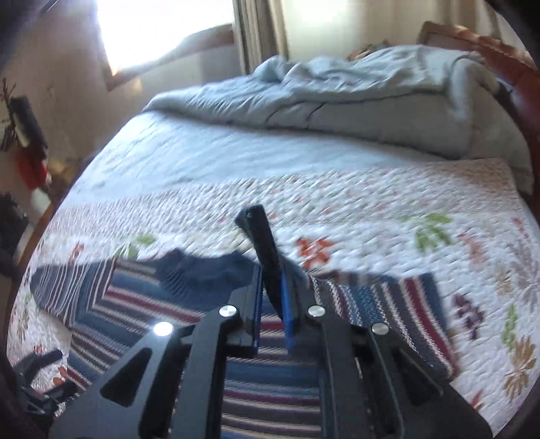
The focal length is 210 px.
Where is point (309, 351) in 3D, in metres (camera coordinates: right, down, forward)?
(0.014, 0.048, 0.064)

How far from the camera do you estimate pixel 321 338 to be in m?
0.06

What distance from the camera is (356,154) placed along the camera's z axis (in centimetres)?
43.1

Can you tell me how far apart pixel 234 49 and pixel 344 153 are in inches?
58.38

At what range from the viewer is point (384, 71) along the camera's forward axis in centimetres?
36.4

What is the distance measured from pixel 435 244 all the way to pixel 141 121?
127.5 cm

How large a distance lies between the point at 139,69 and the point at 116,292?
1.98m

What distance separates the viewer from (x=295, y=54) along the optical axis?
118.5 centimetres

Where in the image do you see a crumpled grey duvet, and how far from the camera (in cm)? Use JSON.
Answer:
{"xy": [354, 97], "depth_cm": 43.2}

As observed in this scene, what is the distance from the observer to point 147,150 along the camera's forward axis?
63.2 cm

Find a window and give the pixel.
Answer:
(162, 30)

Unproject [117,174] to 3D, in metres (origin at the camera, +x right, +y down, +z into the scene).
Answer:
(-0.545, -0.165, 0.561)

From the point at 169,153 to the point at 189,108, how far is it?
0.30 metres

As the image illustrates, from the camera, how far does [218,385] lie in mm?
44

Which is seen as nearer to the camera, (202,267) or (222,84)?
(202,267)

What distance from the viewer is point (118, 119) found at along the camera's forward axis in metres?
1.45

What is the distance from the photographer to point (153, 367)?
4.3 centimetres

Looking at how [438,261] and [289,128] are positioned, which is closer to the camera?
[438,261]

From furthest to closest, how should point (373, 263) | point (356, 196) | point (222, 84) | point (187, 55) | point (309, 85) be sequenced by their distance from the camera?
point (187, 55)
point (222, 84)
point (309, 85)
point (356, 196)
point (373, 263)
